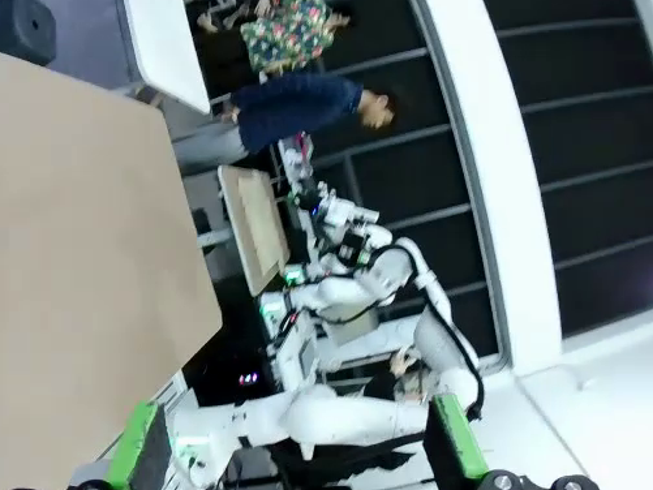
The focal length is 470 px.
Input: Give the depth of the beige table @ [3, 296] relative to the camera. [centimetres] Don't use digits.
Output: forty-seven centimetres
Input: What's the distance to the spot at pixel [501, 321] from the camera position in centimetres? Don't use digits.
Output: four hundred eighty-seven centimetres
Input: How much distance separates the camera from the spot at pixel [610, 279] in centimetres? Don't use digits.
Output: four hundred fifty-nine centimetres
